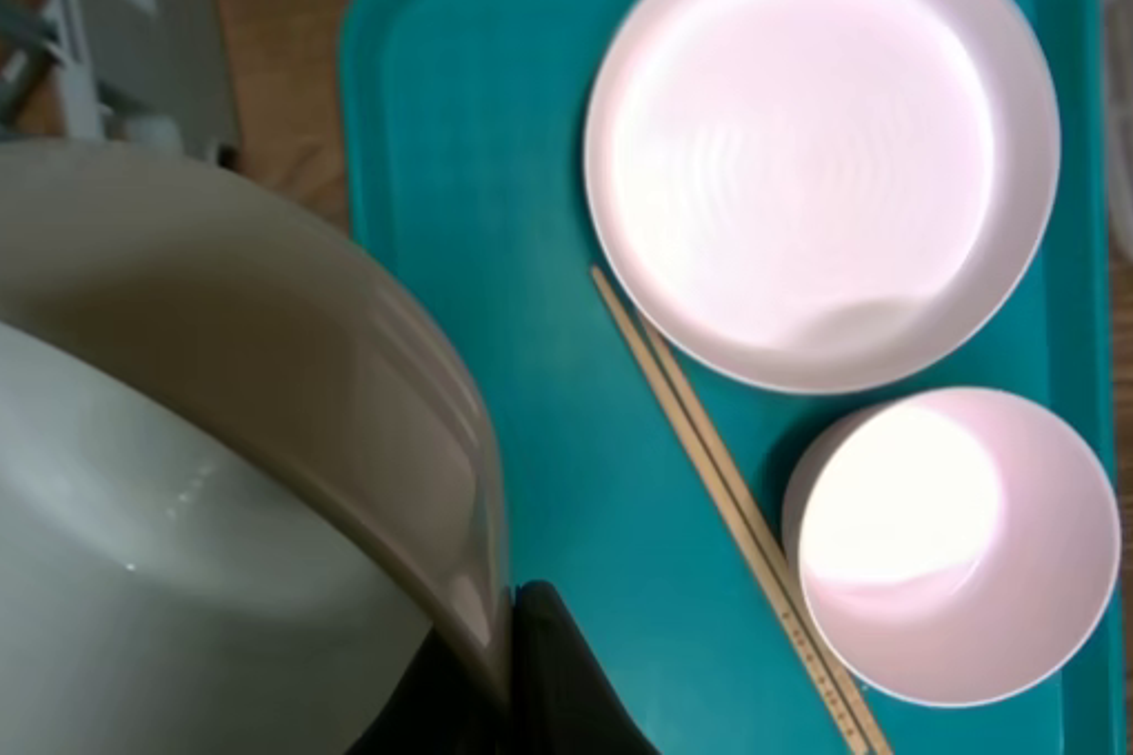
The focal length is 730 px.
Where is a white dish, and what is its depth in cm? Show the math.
Pixel: (823, 145)
Edges: (587, 174), (1056, 174)
Span in the image = 1056 - 587 = 469 px
Actual span ~ 18.5 cm
Depth = focal length * actual span / span in the image = 730 * 18.5 / 469 = 28.8 cm
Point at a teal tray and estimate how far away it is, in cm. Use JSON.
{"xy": [476, 34], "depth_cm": 29.8}
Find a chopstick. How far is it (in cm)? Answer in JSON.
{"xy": [669, 385], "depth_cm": 30.4}
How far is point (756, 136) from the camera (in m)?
0.297
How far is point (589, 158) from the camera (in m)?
0.280
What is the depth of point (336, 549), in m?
0.124
